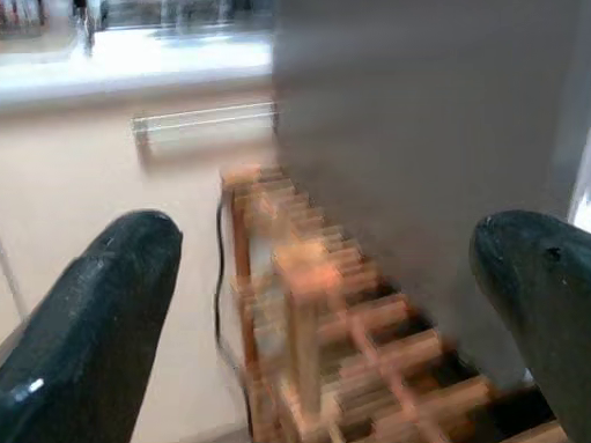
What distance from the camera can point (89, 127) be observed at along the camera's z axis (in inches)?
22.33

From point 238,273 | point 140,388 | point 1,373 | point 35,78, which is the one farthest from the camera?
point 238,273

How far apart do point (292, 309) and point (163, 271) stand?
360 mm

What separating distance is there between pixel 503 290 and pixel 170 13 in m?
0.882

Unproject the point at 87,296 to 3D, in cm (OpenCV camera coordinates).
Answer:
(-2.9, 1.0, 6.5)

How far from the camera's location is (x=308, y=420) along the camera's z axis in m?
0.496

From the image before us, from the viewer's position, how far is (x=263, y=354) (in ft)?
2.570

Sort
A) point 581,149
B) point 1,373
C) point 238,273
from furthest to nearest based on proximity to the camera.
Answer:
1. point 238,273
2. point 581,149
3. point 1,373

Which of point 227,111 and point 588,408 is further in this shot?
point 227,111

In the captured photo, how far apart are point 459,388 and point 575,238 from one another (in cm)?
31.4

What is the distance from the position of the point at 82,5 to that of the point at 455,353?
91.7cm

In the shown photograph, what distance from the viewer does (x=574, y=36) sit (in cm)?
21.8

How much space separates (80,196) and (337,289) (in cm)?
36.8

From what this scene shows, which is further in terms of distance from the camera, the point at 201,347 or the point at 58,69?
the point at 201,347

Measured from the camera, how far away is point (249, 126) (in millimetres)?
633

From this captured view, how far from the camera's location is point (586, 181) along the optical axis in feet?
0.803

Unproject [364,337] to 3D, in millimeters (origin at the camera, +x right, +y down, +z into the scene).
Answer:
(58, 97, 402)

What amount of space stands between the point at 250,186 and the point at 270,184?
2.8 centimetres

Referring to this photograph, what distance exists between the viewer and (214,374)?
813 millimetres

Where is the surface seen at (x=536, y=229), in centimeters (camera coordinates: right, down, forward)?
(4.3, 0.1, 8.4)

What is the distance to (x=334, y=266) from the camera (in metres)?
0.466

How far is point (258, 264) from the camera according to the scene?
704 millimetres

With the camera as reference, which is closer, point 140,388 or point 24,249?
point 140,388
